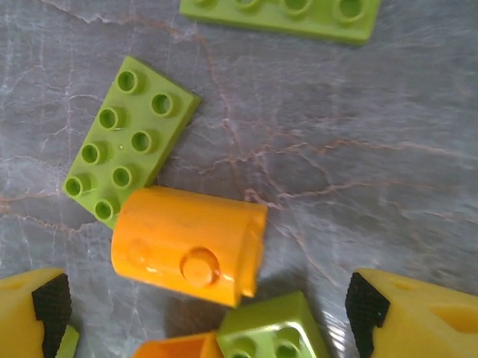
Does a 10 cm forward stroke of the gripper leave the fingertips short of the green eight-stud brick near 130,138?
Nope.
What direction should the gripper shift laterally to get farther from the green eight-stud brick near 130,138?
Right.
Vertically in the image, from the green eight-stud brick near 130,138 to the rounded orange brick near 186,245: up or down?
Down.
